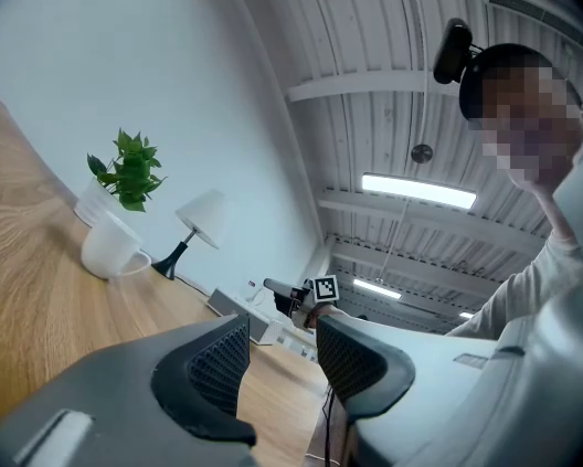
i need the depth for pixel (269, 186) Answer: 181.2 centimeters
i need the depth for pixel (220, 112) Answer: 107.9 centimeters
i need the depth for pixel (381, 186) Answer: 186.1 centimeters
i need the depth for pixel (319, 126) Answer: 195.8 centimeters
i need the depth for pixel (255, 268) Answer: 188.3 centimeters
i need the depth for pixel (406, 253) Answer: 296.7 centimeters
